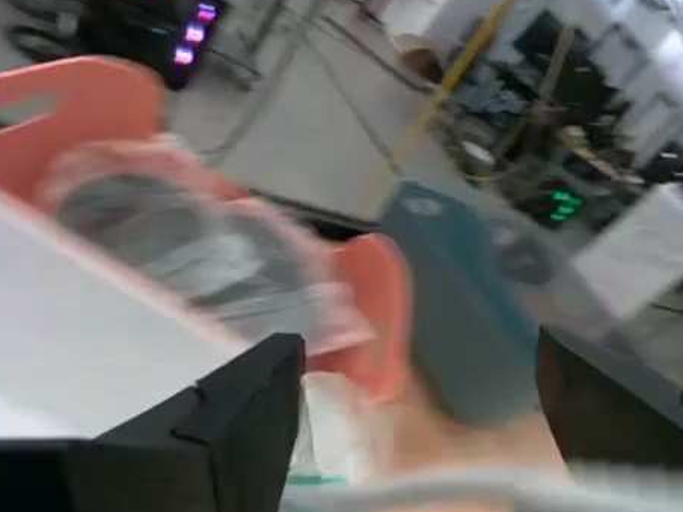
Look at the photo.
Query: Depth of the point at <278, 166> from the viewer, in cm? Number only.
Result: 240
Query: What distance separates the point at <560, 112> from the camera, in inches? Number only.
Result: 174
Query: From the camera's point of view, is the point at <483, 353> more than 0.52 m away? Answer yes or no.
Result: No
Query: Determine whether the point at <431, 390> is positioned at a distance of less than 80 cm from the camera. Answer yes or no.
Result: Yes
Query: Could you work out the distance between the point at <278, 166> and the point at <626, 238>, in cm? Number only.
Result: 197
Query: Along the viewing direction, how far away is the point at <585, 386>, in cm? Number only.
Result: 8
